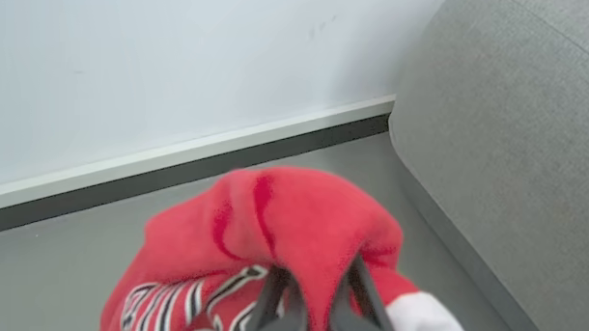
### Find the distance between point (375, 219) and the camera. Report lengths in metres.
0.106 m

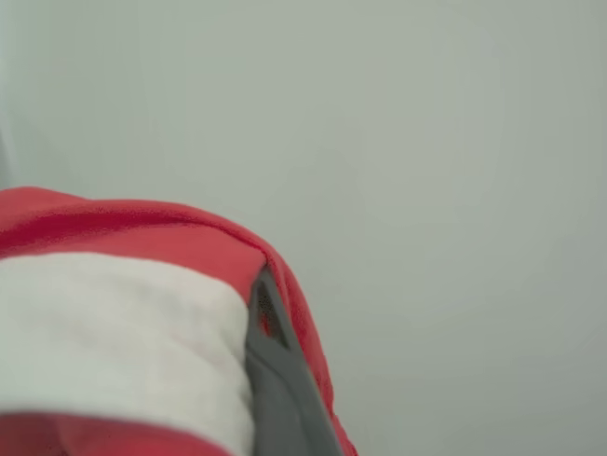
### Find the distance between point (468, 214) and the camera. Report lengths in metres.
0.531 m

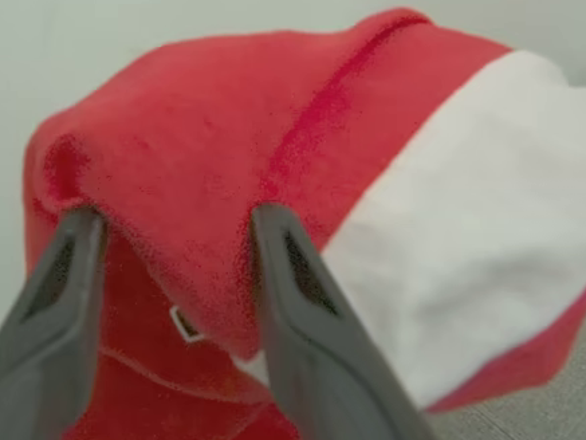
### Find the distance between point (366, 124) and the camera. Report lengths in metres.
0.133 m

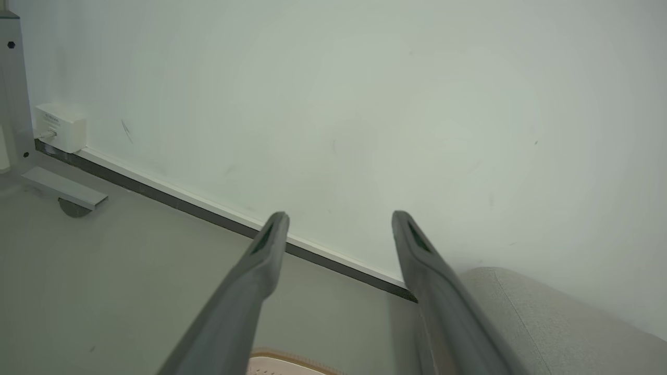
### Find the distance between point (156, 224) and the camera. Report lengths in metres.
0.652 m

